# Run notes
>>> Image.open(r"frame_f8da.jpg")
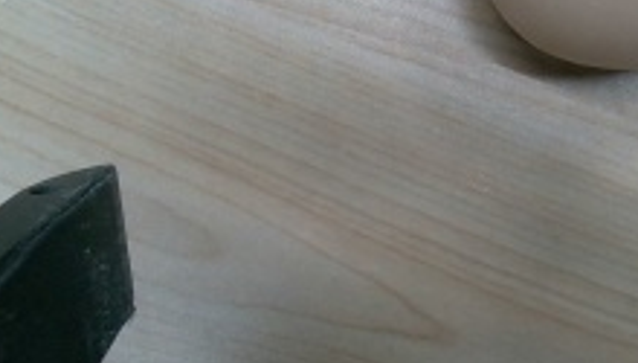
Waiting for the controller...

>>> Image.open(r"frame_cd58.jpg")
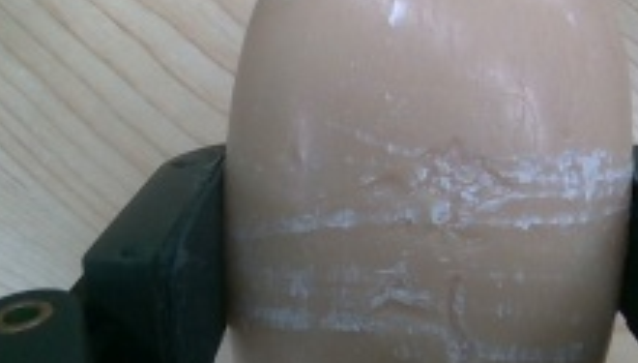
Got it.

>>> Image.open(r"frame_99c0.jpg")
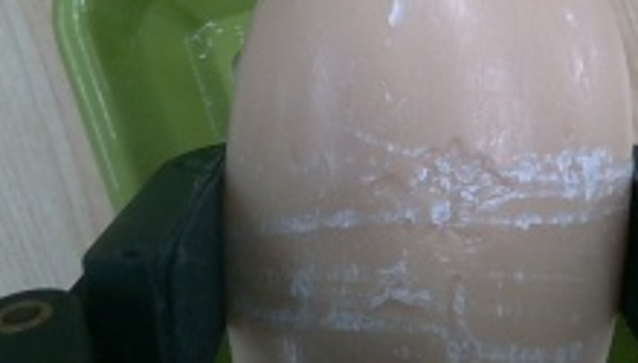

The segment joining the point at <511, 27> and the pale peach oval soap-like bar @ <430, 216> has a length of 1 inch.
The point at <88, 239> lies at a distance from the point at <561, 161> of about 4 inches.
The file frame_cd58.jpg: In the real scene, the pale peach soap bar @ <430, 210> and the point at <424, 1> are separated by 1 inch, point to point.
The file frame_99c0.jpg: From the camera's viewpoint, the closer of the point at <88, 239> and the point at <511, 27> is the point at <511, 27>.
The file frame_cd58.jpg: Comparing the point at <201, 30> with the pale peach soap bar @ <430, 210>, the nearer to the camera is the pale peach soap bar @ <430, 210>.
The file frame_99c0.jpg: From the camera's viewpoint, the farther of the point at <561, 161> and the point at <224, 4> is the point at <224, 4>.
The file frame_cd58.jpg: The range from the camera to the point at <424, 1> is 3 inches.
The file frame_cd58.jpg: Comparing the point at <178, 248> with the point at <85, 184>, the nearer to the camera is the point at <178, 248>.
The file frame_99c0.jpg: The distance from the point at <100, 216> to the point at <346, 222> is 3 inches.
